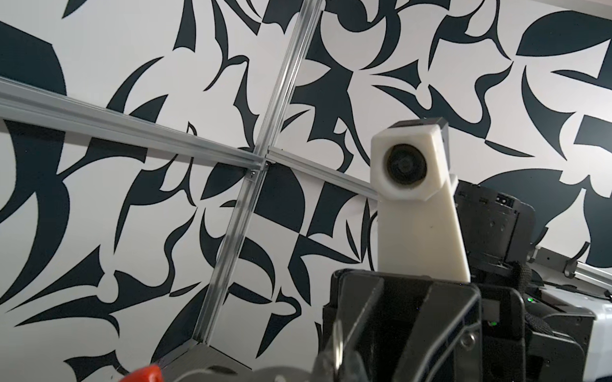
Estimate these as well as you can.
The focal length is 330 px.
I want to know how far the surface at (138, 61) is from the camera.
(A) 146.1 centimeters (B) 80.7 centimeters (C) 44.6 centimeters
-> C
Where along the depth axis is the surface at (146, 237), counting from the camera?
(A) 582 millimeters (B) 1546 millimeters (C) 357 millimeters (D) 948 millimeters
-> A
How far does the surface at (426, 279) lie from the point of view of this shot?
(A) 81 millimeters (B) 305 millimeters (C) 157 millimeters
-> C
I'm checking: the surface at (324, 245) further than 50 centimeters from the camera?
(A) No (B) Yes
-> B
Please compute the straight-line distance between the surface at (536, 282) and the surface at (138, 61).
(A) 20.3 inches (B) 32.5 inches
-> A
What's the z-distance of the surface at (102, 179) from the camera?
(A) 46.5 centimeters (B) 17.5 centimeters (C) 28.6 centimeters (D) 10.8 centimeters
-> A
